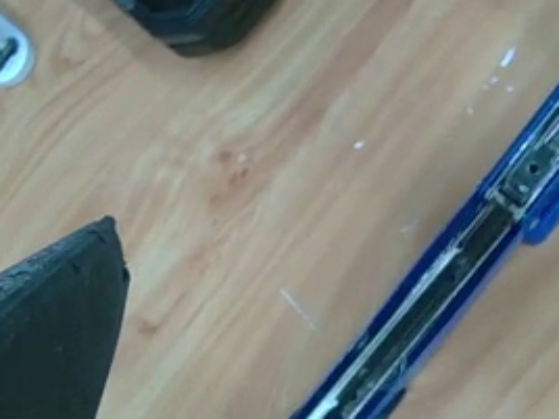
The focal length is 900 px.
Operator: Is the spot at pixel [232, 53] more than 280 mm from where the picture was taken?
Robot: yes
Operator: What's the straight distance from the spot at pixel [278, 374] over to the spot at pixel [557, 336]?
Robot: 111 mm
Operator: Could you estimate how far the spot at pixel [257, 48] is from the camera?
Robot: 390 mm
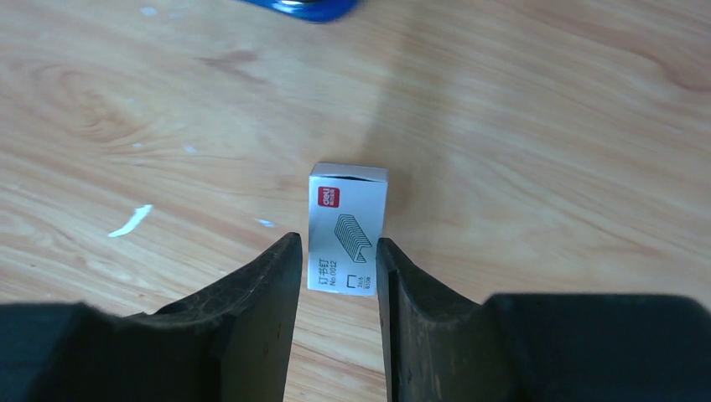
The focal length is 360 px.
Operator: Is the spot at pixel [361, 97] more than 200 mm from where the picture was taken?
Robot: no
Operator: What's the straight distance from the spot at pixel [263, 381] over to the spot at pixel [64, 239]?
Robot: 167 mm
Operator: Could you estimate how far the spot at pixel [639, 274] is from the camera?
Robot: 154 mm
